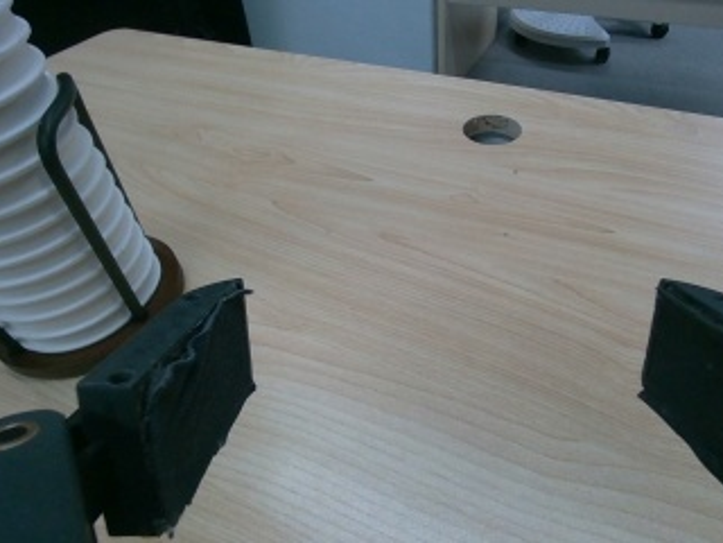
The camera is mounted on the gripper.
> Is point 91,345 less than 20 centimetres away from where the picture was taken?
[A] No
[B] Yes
A
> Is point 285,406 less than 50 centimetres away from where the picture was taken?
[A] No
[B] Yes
B
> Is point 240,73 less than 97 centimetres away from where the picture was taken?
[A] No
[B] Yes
B
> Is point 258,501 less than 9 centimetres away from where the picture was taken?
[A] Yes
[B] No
B
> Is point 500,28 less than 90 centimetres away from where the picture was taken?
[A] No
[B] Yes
A
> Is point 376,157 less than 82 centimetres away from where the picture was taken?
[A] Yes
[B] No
A
